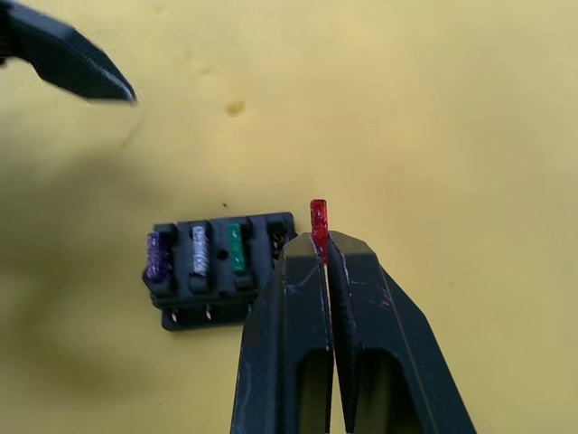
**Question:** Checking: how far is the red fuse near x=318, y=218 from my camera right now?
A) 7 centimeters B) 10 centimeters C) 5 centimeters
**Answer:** B)

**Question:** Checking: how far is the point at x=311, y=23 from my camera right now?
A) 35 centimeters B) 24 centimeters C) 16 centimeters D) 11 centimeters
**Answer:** B)

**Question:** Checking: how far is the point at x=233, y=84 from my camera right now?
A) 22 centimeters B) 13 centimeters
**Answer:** A)

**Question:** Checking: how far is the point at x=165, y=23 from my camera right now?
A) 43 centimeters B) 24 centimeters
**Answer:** B)

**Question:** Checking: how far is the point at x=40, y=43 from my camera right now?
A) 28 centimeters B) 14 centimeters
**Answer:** B)

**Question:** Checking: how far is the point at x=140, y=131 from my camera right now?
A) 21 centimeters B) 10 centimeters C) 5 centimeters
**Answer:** A)

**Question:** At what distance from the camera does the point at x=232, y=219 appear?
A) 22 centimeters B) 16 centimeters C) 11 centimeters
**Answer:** B)

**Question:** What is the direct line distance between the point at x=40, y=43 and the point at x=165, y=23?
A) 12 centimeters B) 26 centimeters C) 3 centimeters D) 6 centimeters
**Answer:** A)

